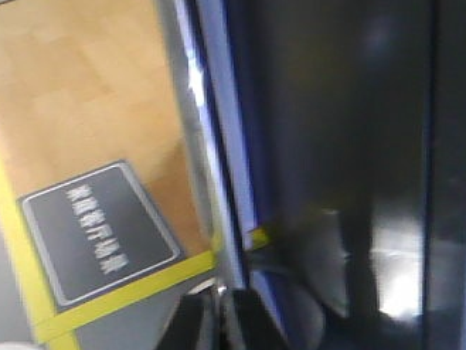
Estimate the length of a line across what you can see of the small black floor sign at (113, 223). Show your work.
True span ~ 29.0 cm
Endpoints: (39, 255), (154, 207)
Span in the image = sqrt((154 - 39)**2 + (255 - 207)**2) = 125 px
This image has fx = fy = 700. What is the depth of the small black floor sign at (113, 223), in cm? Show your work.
Depth = focal length * true span / span in the image = 700 * 29.0 / 125 = 162.4 cm
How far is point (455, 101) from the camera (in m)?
0.71
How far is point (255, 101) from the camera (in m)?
1.25
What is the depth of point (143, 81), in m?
2.19
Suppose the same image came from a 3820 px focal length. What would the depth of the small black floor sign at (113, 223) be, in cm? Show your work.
Depth = focal length * true span / span in the image = 3820 * 29.0 / 125 = 886.2 cm
